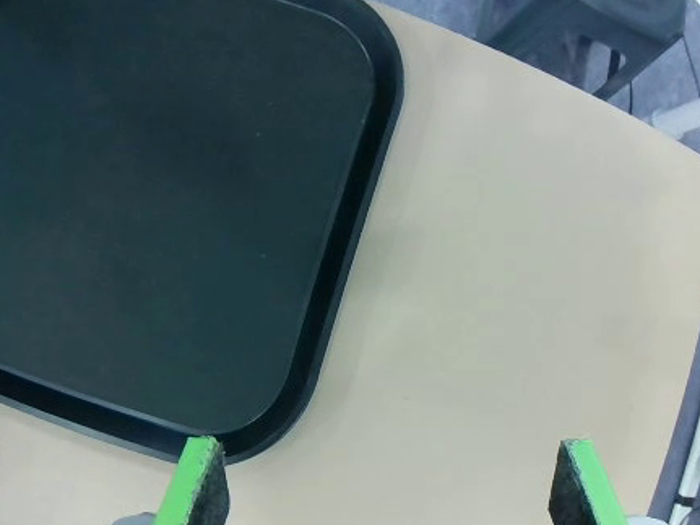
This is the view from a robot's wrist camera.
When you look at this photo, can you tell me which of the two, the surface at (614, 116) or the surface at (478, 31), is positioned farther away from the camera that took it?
The surface at (478, 31).
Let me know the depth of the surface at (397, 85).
Roughly 30.9 centimetres.
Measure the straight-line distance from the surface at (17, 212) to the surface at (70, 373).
Roughly 9.2 centimetres.
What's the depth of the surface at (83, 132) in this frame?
Roughly 29.4 centimetres.
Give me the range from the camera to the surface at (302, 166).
Roughly 31.1 centimetres.
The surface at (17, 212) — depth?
Roughly 28.6 centimetres.
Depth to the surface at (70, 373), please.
Roughly 28.7 centimetres.
